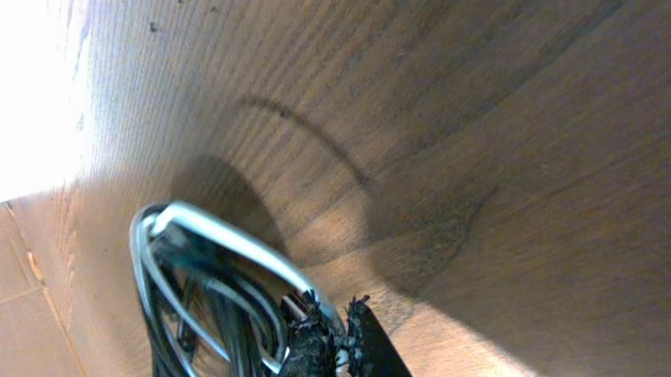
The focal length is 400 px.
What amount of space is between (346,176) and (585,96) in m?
0.057

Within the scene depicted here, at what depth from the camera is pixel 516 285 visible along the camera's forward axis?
82mm

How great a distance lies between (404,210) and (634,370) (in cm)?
5.2

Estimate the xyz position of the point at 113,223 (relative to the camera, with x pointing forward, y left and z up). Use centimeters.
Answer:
(29.0, 16.4, -2.6)

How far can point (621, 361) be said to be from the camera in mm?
72

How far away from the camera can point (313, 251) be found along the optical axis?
5.02 inches

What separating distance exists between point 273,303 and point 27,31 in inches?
12.28

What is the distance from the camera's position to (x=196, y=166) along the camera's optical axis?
6.58 inches

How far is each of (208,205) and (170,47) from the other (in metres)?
0.065

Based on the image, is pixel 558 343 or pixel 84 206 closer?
pixel 558 343

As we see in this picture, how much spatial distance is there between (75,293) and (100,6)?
0.492 metres

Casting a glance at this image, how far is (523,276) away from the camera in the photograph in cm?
8.0

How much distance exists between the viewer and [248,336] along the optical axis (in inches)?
5.85

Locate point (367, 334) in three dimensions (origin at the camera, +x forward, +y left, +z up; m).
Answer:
(0.078, -0.006, -0.029)

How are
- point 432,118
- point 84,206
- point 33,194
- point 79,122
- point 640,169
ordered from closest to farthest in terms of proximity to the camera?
point 640,169 → point 432,118 → point 79,122 → point 84,206 → point 33,194

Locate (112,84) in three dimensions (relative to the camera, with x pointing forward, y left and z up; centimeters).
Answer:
(20.8, 11.8, 5.5)

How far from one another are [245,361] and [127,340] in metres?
0.310

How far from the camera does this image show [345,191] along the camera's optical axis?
10.9 cm

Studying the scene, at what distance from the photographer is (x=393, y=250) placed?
10.3 cm

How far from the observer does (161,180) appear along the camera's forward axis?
199mm

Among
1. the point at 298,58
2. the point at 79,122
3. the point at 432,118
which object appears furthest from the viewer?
the point at 79,122

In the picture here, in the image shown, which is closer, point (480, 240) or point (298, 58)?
point (480, 240)

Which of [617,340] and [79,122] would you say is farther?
[79,122]
